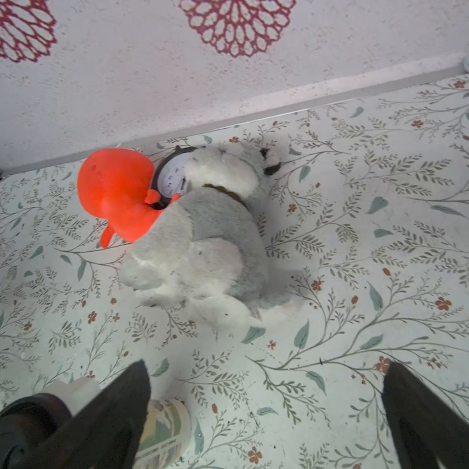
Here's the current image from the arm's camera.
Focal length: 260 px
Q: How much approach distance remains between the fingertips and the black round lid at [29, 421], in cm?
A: About 4.3 centimeters.
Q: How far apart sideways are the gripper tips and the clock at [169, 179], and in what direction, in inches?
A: Left 6.7 inches.
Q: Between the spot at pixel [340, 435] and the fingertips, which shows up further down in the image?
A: The spot at pixel [340, 435].
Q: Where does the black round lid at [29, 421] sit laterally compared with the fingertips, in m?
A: Left 0.165 meters.
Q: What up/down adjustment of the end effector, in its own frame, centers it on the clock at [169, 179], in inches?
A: Down 1.6 inches.
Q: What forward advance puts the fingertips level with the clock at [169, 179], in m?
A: About 0.374 meters.
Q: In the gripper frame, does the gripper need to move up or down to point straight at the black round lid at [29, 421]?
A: Down.
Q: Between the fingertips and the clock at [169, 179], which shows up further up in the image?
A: The clock at [169, 179].
